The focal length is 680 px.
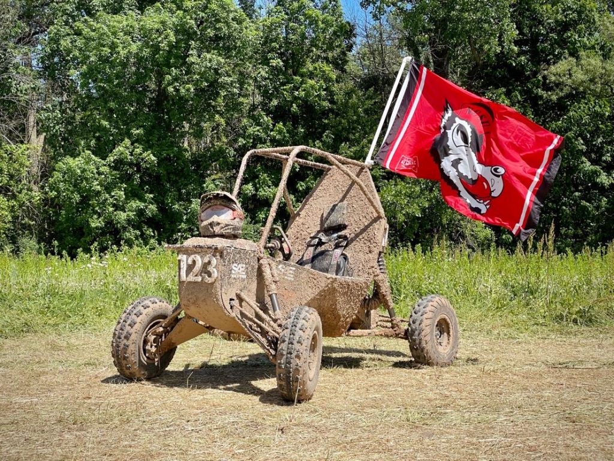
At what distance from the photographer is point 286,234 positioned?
8.02m

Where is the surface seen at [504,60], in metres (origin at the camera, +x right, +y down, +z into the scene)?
(6.38, -5.47, 21.84)

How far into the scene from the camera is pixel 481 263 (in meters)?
12.2

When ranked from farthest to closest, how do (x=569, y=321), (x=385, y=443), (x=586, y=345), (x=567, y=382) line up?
(x=569, y=321), (x=586, y=345), (x=567, y=382), (x=385, y=443)

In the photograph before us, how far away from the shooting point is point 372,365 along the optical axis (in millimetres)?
7602

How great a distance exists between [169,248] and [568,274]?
800 centimetres

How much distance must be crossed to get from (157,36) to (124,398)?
17826 millimetres

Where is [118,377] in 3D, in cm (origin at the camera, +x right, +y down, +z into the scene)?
(-184, 143, 659)

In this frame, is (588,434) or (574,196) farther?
(574,196)

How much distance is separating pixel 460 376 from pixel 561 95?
17.0 metres

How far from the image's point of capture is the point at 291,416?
502 cm

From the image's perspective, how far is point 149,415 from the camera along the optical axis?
5.03m

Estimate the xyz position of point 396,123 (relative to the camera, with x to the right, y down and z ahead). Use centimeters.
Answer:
(112, -134, 848)

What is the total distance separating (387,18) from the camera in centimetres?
2383

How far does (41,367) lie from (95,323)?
2912mm

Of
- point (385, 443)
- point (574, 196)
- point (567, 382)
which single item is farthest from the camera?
point (574, 196)

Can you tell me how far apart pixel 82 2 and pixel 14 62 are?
340 cm

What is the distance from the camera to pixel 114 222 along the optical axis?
21000 mm

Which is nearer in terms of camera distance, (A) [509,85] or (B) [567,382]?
(B) [567,382]

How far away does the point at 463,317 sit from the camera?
10570 millimetres

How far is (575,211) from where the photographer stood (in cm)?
2114

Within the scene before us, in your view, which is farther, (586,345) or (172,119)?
(172,119)

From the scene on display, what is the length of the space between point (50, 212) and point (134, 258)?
36.4 ft
